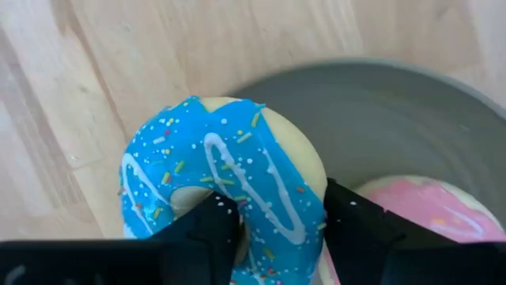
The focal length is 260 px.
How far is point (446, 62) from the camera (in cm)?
11.9
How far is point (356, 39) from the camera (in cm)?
12.2
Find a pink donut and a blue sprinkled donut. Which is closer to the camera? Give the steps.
Pink donut: at (431, 207), depth ≈ 10.9 cm
Blue sprinkled donut: at (222, 159), depth ≈ 7.8 cm
Depths: 7.8 < 10.9
Answer: blue sprinkled donut
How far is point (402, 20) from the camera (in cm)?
11.8
